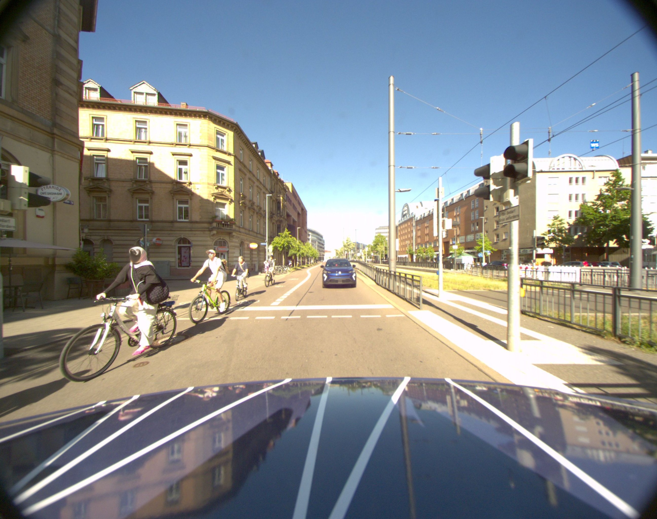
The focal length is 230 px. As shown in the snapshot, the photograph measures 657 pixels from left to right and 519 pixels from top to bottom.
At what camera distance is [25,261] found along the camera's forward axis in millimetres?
7857

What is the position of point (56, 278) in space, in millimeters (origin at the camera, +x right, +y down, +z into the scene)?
(-10210, 616, 8625)

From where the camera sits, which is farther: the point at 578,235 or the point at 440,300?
the point at 578,235

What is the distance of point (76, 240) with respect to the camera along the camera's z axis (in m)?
9.39

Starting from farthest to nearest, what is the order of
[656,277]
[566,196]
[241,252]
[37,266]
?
[566,196]
[241,252]
[656,277]
[37,266]

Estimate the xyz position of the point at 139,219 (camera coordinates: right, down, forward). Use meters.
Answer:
(-18.26, -4.11, 22.10)

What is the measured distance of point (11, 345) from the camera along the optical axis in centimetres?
454

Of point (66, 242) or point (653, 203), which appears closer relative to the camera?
point (66, 242)

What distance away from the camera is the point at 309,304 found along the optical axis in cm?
854

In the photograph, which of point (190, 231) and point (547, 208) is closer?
point (190, 231)

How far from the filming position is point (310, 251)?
63.8 metres

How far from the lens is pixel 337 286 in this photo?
13660 millimetres

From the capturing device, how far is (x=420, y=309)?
650 centimetres

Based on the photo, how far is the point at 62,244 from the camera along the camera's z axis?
8919 millimetres

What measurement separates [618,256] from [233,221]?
6292 centimetres

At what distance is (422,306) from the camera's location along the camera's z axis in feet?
21.2

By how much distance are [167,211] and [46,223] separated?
15996mm

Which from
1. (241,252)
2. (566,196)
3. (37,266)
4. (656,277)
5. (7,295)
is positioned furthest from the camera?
(566,196)

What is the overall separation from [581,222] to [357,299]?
4696 cm

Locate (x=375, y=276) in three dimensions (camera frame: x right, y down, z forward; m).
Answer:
(2.81, 0.90, 14.22)

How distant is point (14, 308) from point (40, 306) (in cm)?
56

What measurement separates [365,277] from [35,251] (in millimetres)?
15841

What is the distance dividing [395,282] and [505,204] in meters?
48.9
